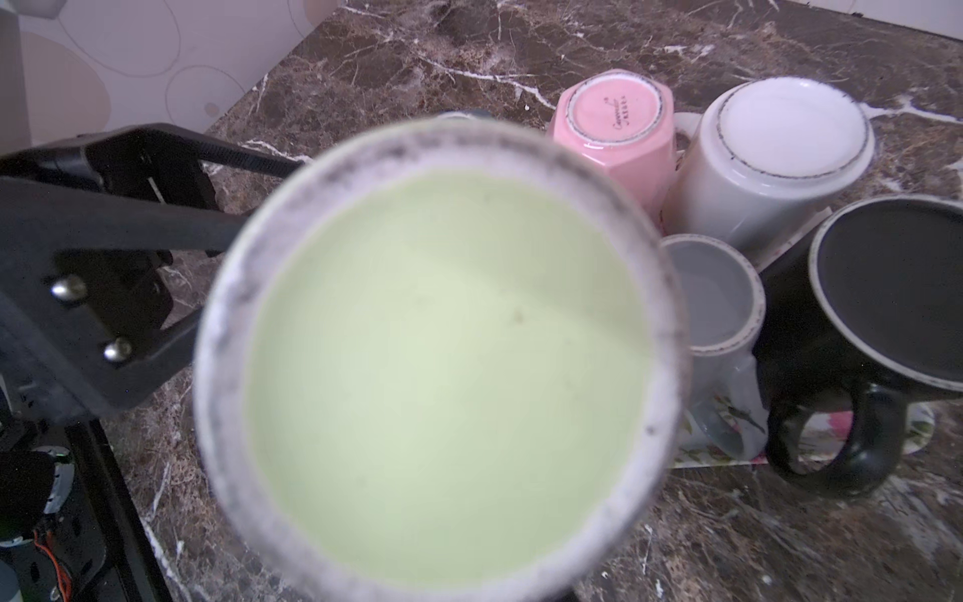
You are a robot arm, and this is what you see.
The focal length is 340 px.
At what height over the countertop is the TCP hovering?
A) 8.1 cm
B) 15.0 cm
B)

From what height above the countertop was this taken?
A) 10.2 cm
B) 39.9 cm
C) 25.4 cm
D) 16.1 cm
C)

